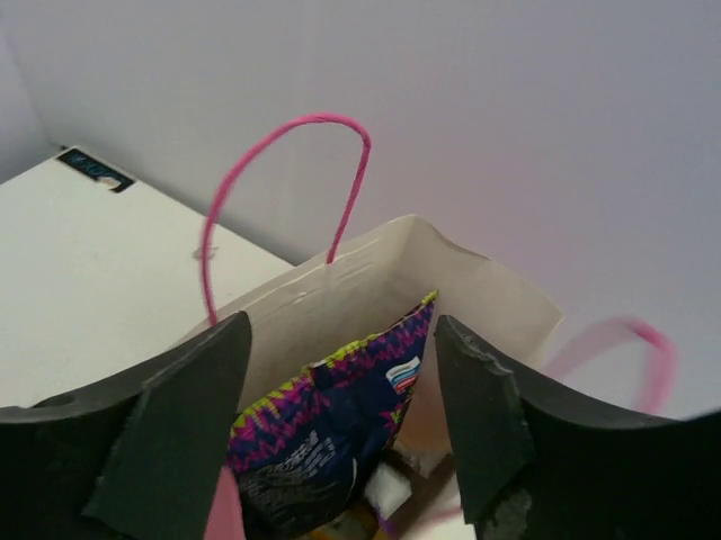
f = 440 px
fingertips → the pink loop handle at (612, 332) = 38cm.
